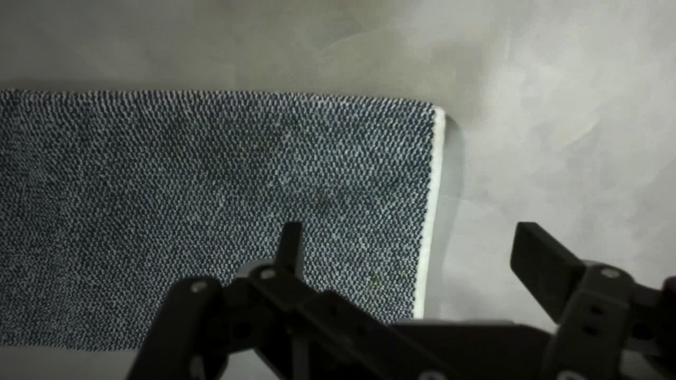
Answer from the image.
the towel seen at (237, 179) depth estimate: 0.233 m
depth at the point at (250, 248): 0.247 m
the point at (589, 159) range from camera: 0.247 m
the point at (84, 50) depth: 0.229 m
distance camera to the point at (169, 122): 0.221 m
